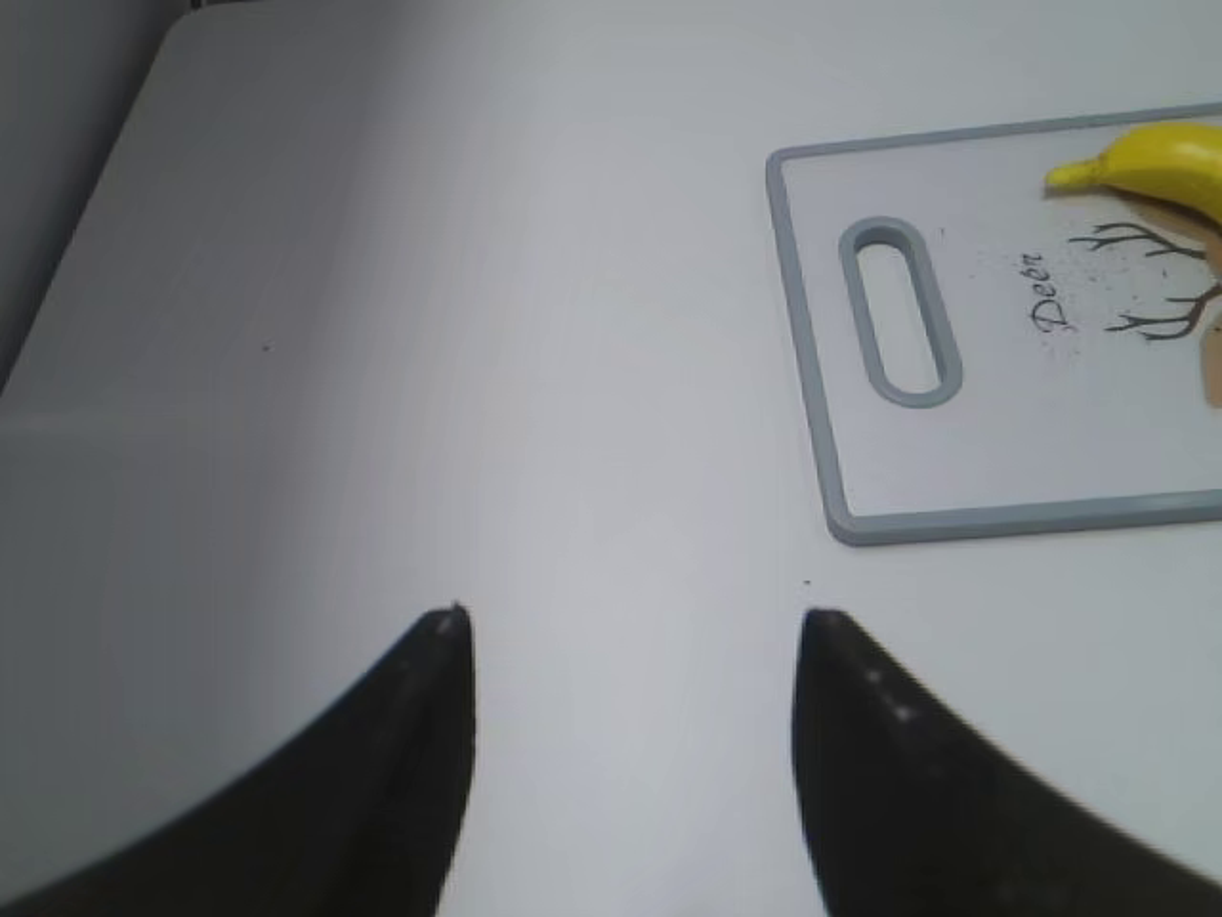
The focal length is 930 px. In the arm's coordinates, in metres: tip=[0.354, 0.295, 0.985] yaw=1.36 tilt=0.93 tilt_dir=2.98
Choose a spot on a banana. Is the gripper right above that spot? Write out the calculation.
Banana: at (1169, 161)
Going straight down, the gripper lands at: (663, 904)
Offset right in the picture ≈ 0.232 m
Offset up in the picture ≈ 0.300 m
Picture right, in the arm's axes = (cos(yaw), sin(yaw)) = (cos(1.36), sin(1.36)) = (0.209, 0.978)
Picture up, in the arm's axes = (-sin(yaw), cos(yaw)) = (-0.978, 0.209)
Move = offset right · picture right + offset up · picture up = 0.232 · (0.209, 0.978) + 0.300 · (-0.978, 0.209) = (-0.245, 0.290) m
Target = tip + move = (0.354, 0.295) + (-0.245, 0.290) = (0.109, 0.585) m
Length of the move = √((-0.245)² + 0.290²) = 0.380 m
Lined up (within 0.02 m)? 0.380 ≥ 0.02, so no
